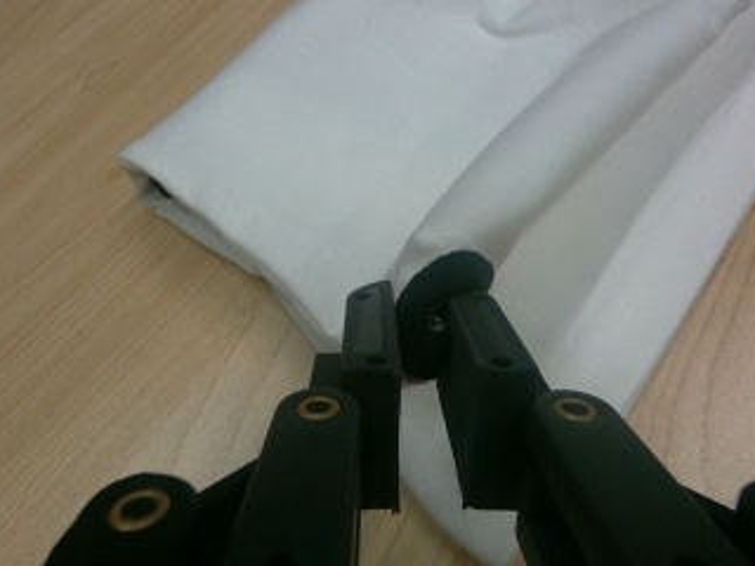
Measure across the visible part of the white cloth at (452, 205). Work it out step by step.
Real size ≈ 19.9 cm
Opposite edges: (149, 205), (751, 205)
Apparent size = 751 − 149 = 602 px
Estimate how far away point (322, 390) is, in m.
0.073
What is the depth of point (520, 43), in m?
0.193
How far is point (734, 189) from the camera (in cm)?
15.8
